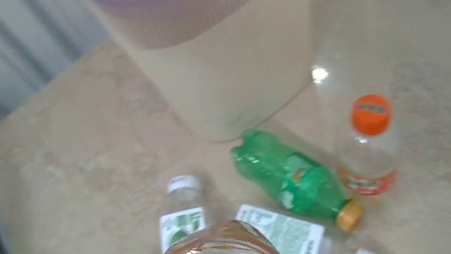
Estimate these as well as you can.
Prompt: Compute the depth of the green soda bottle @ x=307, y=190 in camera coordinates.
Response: 400 millimetres or so.

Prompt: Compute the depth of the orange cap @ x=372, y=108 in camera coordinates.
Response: 307 millimetres or so.

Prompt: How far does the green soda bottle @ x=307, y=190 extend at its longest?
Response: I'd guess 152 millimetres.

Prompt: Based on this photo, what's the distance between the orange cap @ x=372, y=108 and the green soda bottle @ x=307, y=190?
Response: Close to 124 millimetres.

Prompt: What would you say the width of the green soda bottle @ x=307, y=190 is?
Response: Approximately 59 millimetres.

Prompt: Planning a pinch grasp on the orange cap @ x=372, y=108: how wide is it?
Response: I'd say 29 millimetres.

